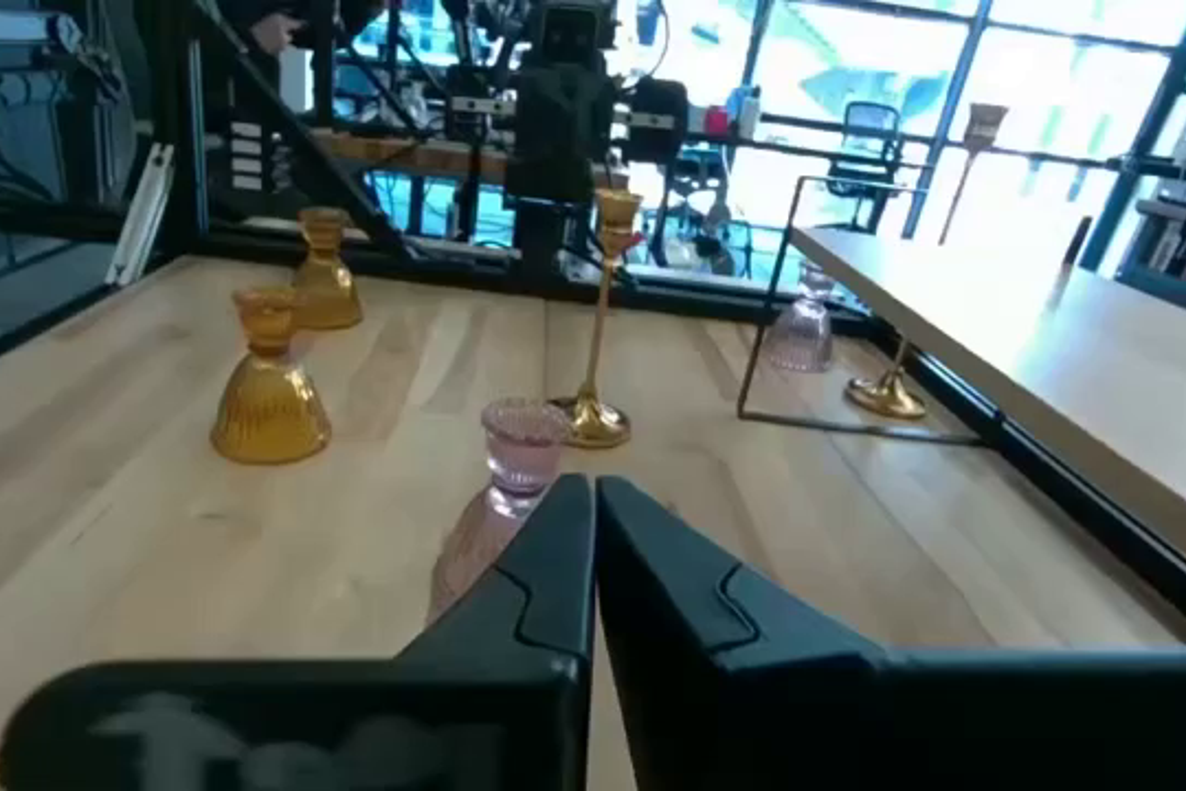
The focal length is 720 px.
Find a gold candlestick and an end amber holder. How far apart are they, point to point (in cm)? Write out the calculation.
Gold candlestick: pixel (598, 429), depth ~ 47.6 cm
End amber holder: pixel (271, 429), depth ~ 40.2 cm
Offset in the image plane ~ 19.1 cm
Depth offset = 47.6 - 40.2 = 7.4 cm
Straight-line distance = sqrt(offset in the image plane**2 + depth offset**2) = sqrt(19.1**2 + 7.4**2) = 20.5 cm
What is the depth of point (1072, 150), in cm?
373.8
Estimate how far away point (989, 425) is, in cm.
56.0
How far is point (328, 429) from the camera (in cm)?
43.4
